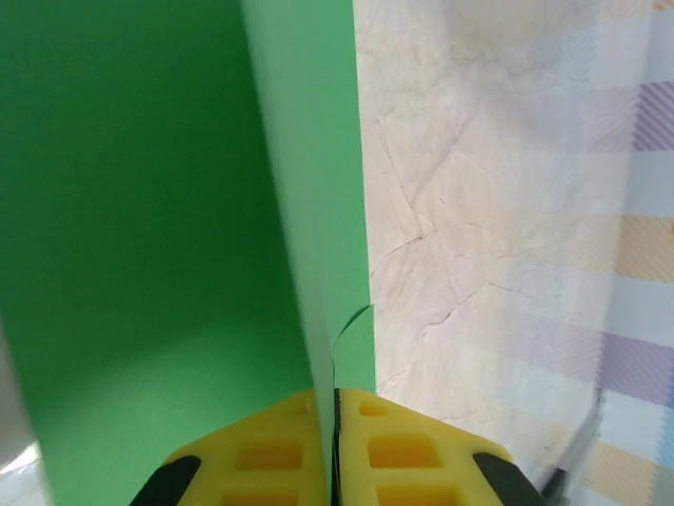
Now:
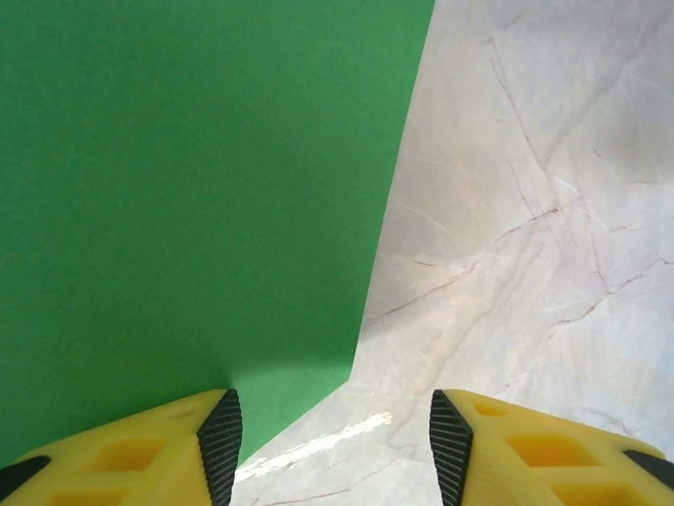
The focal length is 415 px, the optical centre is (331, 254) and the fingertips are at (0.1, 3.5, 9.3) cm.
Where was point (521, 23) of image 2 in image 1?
[394, 113]
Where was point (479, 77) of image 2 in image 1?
[371, 143]
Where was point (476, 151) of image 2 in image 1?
[371, 190]
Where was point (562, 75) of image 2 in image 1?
[418, 148]
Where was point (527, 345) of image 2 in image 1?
[409, 340]
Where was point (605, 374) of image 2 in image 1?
[461, 370]
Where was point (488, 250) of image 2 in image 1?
[381, 263]
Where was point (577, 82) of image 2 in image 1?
[427, 153]
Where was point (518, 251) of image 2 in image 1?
[400, 265]
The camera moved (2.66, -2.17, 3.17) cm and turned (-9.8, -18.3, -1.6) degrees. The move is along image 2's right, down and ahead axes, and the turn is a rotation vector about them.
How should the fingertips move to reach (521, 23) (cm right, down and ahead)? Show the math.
Match in image 1: (394, 113)
Lens distortion: small, but there's too little parallax to triangulate reliably
Depth: about 10.1 cm
Right of the camera = (x - centre x) * depth / focal length = (521 - 331) * 10.1 / 415 = 4.6 cm
Down from the camera = (y - centre y) * depth / focal length = (23 - 254) * 10.1 / 415 = -5.6 cm
From the fingertips = (right, down, depth) - fingertips = (4.6, -5.6, 10.1) - (0.1, 3.5, 9.3) = (4.5, -9.1, 0.8) cm
Between the fingers? no
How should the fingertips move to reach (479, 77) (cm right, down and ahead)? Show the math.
Match in image 1: (371, 143)
Lens distortion: small
Without the rotation = (371, 143) rotated by (9.8, 18.3, 1.6) degrees = (527, 51)
Shift in x = 527 - 479 = 48 px
Pixels from centre = 527 - 331 = 196 px
Depth = (focal length * move right - pixels from centre * move ahead) / shift = (415 * 2.66 - 196 * 3.17) / 48 = (1103.9 - 621.32) / 48 = 482.58 / 48 = 10.1 cm
Right of the camera = (x - centre x) * depth / focal length = (479 - 331) * 10.1 / 415 = 3.6 cm
Down from the camera = (y - centre y) * depth / focal length = (77 - 254) * 10.1 / 415 = -4.3 cm
From the fingertips = (right, down, depth) - fingertips = (3.6, -4.3, 10.1) - (0.1, 3.5, 9.3) = (3.5, -7.8, 0.8) cm
Between the fingers? no
